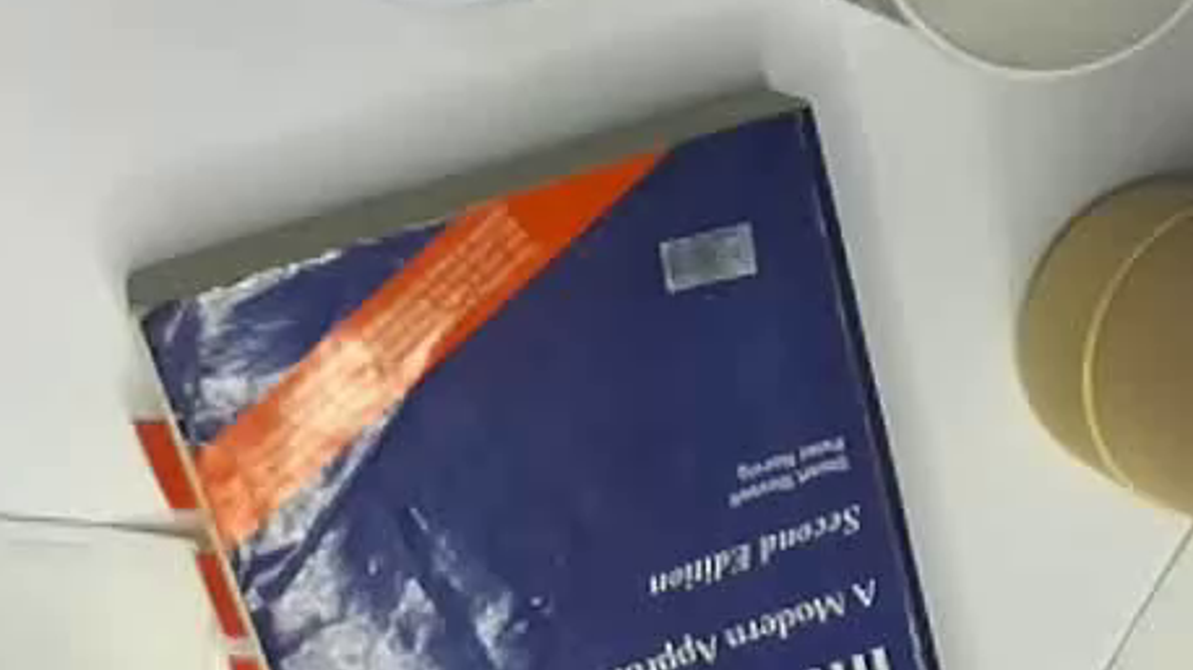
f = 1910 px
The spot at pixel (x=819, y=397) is 4.0 centimeters above the table.
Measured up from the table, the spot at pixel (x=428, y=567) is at 4.4 centimeters.
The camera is 53.3 centimeters above the table.
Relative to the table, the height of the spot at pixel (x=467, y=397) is 4.3 centimeters.
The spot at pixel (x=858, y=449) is 4.0 centimeters above the table.
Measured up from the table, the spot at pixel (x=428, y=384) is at 4.4 centimeters.
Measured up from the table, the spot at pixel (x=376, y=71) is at 0.0 centimeters.
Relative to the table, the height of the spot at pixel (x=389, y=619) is 4.5 centimeters.
